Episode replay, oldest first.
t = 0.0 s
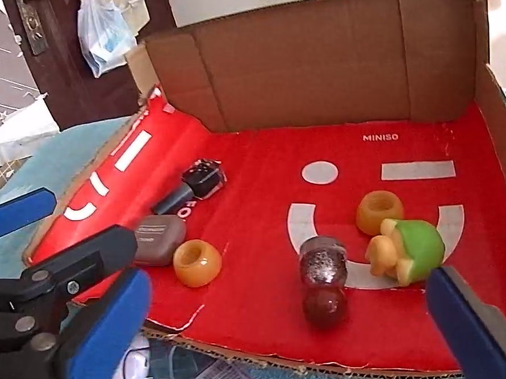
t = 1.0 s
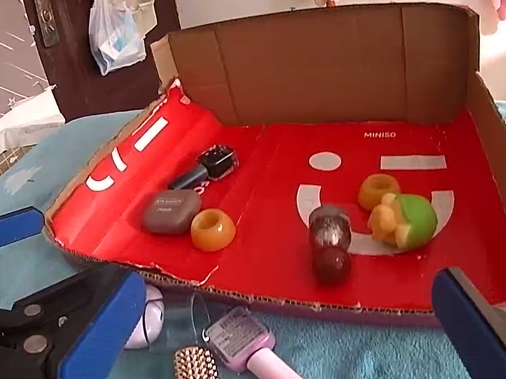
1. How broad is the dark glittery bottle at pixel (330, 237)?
0.028 m, roughly.
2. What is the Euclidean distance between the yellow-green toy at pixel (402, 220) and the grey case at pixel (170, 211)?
They're about 0.192 m apart.
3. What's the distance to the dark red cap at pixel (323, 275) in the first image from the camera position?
About 0.203 m.
